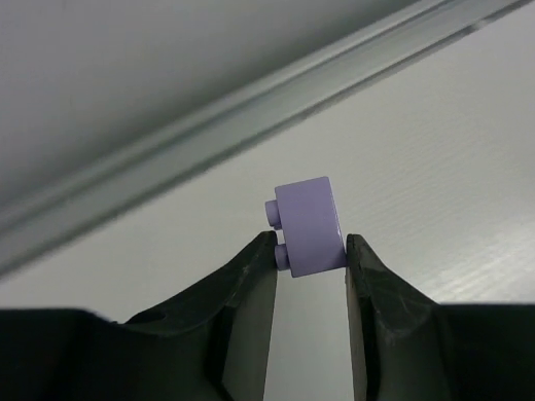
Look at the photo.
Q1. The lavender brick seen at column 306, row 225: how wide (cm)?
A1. Around 1.8 cm.

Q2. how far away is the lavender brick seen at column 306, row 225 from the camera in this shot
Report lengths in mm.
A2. Around 131 mm.

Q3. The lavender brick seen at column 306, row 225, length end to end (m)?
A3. Around 0.031 m.

